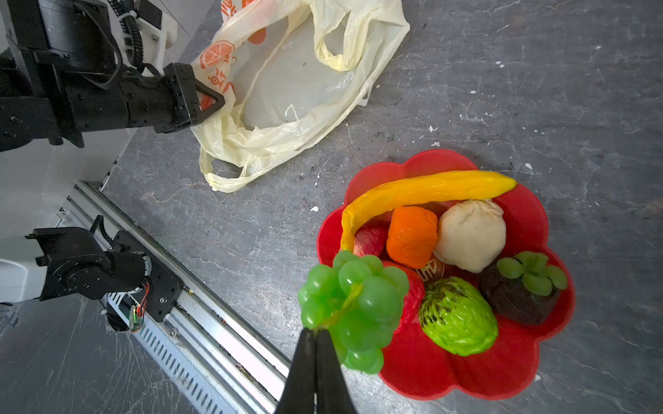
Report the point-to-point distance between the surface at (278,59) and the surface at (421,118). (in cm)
30.0 centimeters

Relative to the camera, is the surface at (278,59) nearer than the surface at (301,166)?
No

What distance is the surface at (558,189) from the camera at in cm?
28.3 centimeters

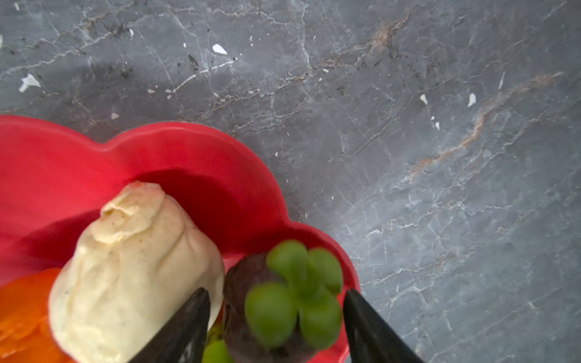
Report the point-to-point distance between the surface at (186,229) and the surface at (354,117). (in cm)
13.7 centimeters

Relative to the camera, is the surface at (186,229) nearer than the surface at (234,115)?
Yes

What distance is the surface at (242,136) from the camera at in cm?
14.4 centimeters

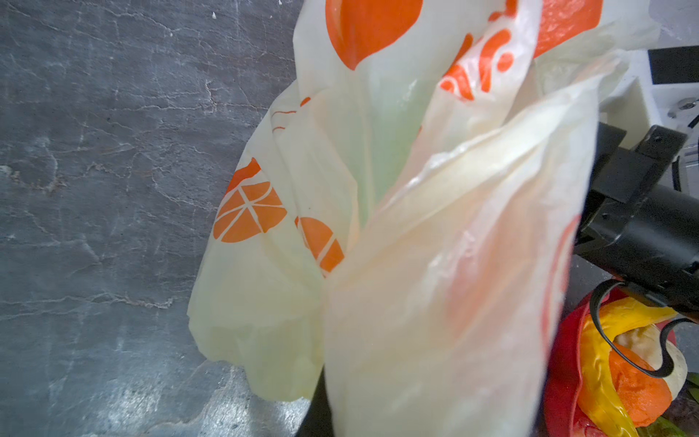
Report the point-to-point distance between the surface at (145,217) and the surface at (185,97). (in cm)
7.6 centimeters

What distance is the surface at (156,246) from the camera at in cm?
14.1 centimeters

